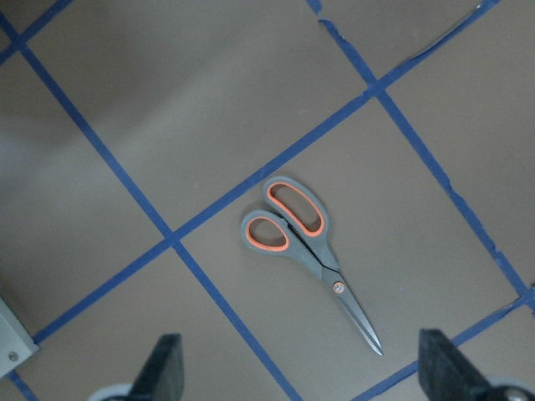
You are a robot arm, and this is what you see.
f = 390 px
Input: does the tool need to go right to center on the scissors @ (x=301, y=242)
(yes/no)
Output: yes
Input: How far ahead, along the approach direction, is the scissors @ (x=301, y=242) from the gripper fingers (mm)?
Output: 203 millimetres ahead.
